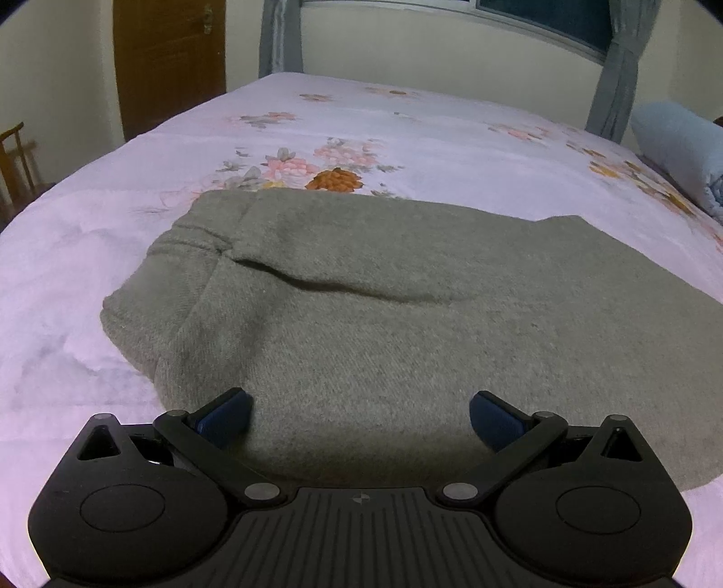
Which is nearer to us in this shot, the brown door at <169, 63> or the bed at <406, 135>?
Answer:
The nearer one is the bed.
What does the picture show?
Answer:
A black gripper is in front of a grey cloth spread over a pale floral-patterned sheet, with a door and a curtained window behind.
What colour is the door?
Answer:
The door is brown.
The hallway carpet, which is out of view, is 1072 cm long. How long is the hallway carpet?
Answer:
The hallway carpet is 1072 cm long.
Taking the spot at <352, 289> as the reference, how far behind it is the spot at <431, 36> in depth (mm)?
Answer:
The spot at <431, 36> is farther by 984 mm.
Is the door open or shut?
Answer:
It looks shut.
